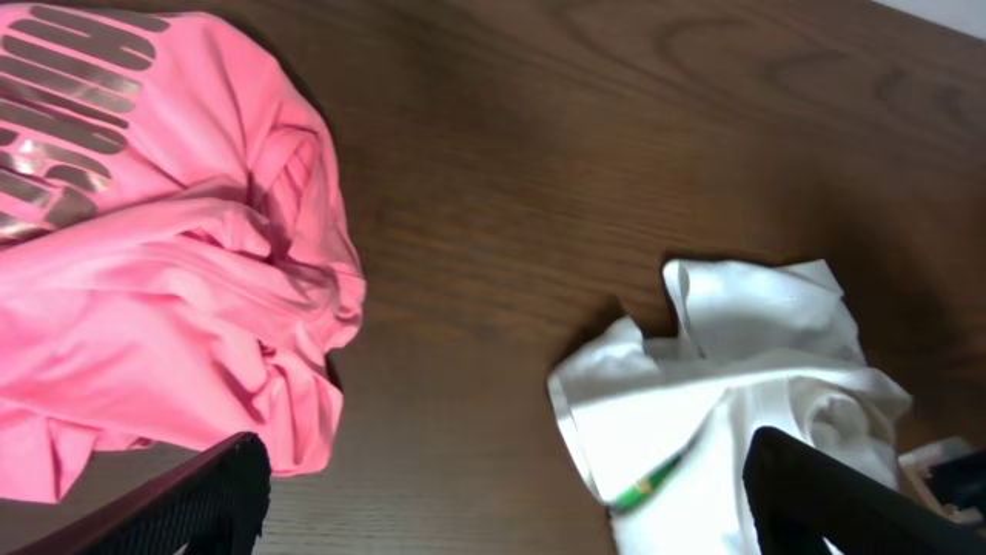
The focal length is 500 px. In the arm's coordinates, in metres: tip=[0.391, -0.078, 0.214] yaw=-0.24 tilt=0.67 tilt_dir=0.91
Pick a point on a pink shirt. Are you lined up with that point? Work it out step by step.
Pink shirt: at (182, 278)
Where the gripper would land, going straight down: (379, 383)
Gap right in the picture ≈ -0.099 m
Gap up in the picture ≈ 0.052 m
Picture right, in the arm's axes = (cos(yaw), sin(yaw)) = (cos(-0.24), sin(-0.24)) = (0.971, -0.238)
Picture up, in the arm's axes = (-sin(yaw), cos(yaw)) = (0.238, 0.971)
Move = gap right × picture right + gap up × picture up = -0.099 × (0.971, -0.238) + 0.052 × (0.238, 0.971) = (-0.084, 0.074) m
Target = tip + move = (0.391, -0.078) + (-0.084, 0.074) = (0.307, -0.004) m
Length of the move = √((-0.084)² + 0.074²) = 0.112 m
Lined up (within 0.02 m)? 0.112 ≥ 0.02, so no
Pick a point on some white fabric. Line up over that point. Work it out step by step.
White fabric: at (761, 364)
Where the gripper would land, going straight down: (379, 383)
Gap right in the picture ≈ 0.252 m
Gap up in the picture ≈ 0.012 m
Picture right, in the arm's axes = (cos(yaw), sin(yaw)) = (cos(-0.24), sin(-0.24)) = (0.971, -0.238)
Picture up, in the arm's axes = (-sin(yaw), cos(yaw)) = (0.238, 0.971)
Move = gap right × picture right + gap up × picture up = 0.252 × (0.971, -0.238) + 0.012 × (0.238, 0.971) = (0.248, -0.048) m
Target = tip + move = (0.391, -0.078) + (0.248, -0.048) = (0.639, -0.126) m
Length of the move = √(0.248² + (-0.048)²) = 0.253 m
Lined up before moving (within 0.02 m)? 0.253 ≥ 0.02, so no
